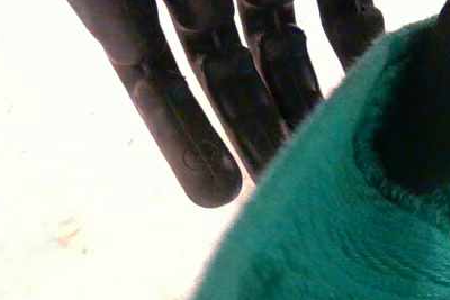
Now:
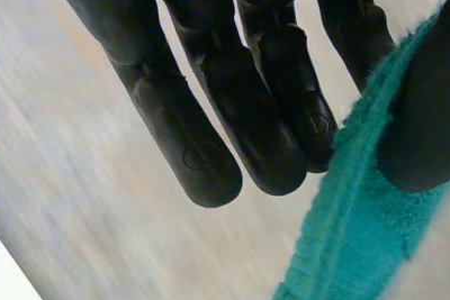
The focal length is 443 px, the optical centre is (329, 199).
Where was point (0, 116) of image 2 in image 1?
out of view
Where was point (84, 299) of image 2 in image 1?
out of view
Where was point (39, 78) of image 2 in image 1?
out of view
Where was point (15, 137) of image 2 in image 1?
out of view
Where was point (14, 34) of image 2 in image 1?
out of view
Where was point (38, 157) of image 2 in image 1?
out of view
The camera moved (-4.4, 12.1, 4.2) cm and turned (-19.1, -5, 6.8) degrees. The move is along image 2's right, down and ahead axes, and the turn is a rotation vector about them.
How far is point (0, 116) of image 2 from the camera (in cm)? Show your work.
Same point in image 1: out of view, so can't triangulate
Depth ~ 54.0 cm
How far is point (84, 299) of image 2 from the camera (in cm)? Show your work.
Same point in image 1: out of view, so can't triangulate
Depth ~ 60.2 cm
